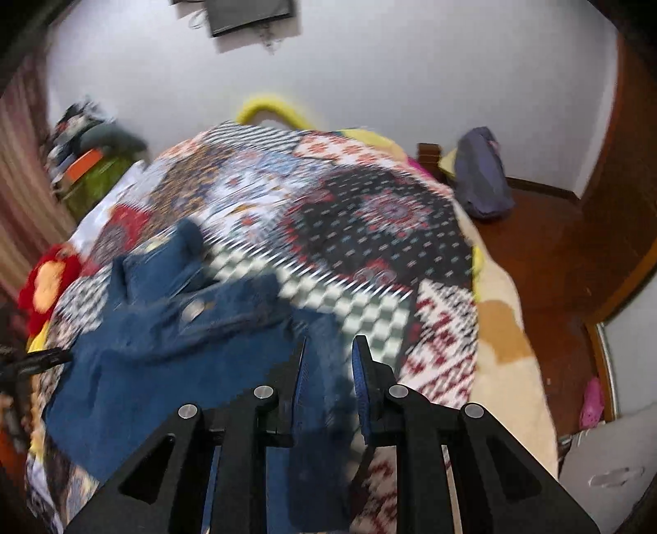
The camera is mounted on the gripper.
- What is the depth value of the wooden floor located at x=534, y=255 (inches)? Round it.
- About 37in
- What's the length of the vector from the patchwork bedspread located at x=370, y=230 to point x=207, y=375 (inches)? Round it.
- About 10in
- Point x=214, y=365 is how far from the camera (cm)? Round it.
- About 19cm
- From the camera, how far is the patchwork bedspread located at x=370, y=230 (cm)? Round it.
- About 31cm
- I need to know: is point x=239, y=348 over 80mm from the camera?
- Yep
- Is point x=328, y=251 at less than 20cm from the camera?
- Nope
